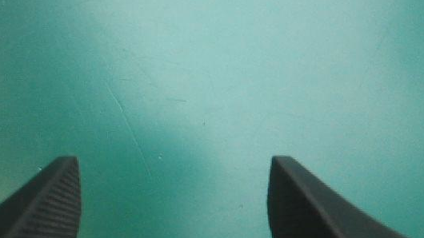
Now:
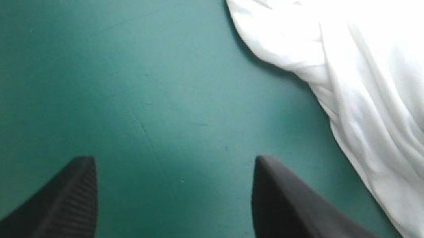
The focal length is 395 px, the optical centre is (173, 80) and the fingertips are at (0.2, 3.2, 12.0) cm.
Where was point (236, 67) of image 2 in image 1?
[215, 41]
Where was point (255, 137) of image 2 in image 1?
[234, 112]
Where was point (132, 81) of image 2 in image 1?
[109, 56]
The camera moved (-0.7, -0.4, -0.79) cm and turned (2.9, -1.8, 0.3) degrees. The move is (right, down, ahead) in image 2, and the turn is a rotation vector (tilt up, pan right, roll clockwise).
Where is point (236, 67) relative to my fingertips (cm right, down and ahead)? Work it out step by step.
In image 1: (215, 41)
Lens distortion: small
Corrected for the turn = (215, 41) rotated by (-2.9, 1.8, -0.3) degrees = (227, 61)
Disparity in x = 227 - 236 = -9 px, too small to triangulate
Estimated depth ≈ 31.1 cm
Right of the camera = (x - centre x) · depth / focal length = (236 - 173) · 31.1 / 395 = 5.0 cm
Down from the camera = (y - centre y) · depth / focal length = (67 - 80) · 31.1 / 395 = -1.0 cm
Offset = (right, down, depth) - fingertips = (5.0, -1.0, 31.1) - (0.2, 3.2, 12.0) = (4.8, -4.2, 19.1) cm
Between the fingers? no
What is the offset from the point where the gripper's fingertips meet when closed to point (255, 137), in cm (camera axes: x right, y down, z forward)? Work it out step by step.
In image 1: (234, 112)
Lens distortion: small
Corrected for the turn = (234, 112) rotated by (-2.9, 1.8, -0.3) degrees = (247, 132)
Disparity in x = 247 - 255 = -8 px, too small to triangulate
Estimated depth ≈ 30.0 cm
Right of the camera = (x - centre x) · depth / focal length = (255 - 173) · 30.0 / 395 = 6.2 cm
Down from the camera = (y - centre y) · depth / focal length = (137 - 80) · 30.0 / 395 = 4.3 cm
Offset = (right, down, depth) - fingertips = (6.2, 4.3, 30.0) - (0.2, 3.2, 12.0) = (6.0, 1.1, 18.0) cm
Between the fingers? no
